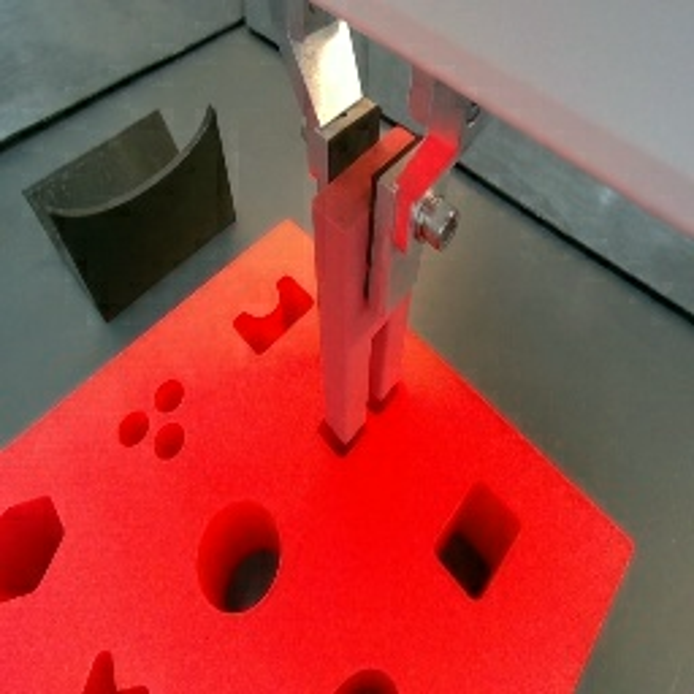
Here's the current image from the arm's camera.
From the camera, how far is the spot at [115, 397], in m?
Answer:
0.216
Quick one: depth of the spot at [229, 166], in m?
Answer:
0.392
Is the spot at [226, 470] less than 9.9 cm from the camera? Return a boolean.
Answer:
false
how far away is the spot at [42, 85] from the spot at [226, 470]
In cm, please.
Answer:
41.3
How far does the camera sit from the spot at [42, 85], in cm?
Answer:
42.3
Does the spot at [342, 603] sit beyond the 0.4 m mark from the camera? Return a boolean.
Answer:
false
